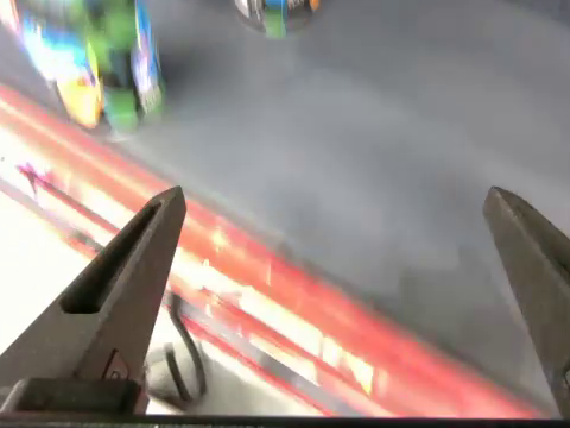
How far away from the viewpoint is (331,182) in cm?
23.4

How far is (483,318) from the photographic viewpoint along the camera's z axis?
19.9 centimetres

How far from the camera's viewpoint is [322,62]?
0.914 feet

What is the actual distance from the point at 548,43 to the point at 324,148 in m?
0.208

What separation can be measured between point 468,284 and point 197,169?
0.548ft

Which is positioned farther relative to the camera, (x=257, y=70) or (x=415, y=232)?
(x=257, y=70)

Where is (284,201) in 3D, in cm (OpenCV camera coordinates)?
(0.0, -0.7, 22.7)

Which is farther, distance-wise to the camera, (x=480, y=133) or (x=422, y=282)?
(x=480, y=133)

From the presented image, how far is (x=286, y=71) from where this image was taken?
0.898 feet

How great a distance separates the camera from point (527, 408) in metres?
0.182

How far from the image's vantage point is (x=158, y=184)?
23.3 centimetres

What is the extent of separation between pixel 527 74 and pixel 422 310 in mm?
203

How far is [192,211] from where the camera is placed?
0.228 meters

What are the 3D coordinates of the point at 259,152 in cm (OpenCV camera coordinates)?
(-1.5, -3.7, 24.2)

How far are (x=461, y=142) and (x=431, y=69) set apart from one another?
0.212 ft

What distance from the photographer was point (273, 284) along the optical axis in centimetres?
21.3

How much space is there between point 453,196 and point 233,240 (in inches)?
5.24

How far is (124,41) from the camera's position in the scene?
206 mm

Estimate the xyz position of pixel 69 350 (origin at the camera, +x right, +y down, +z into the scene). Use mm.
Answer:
(-38, 24, 71)

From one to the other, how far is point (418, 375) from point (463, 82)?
20.2 cm
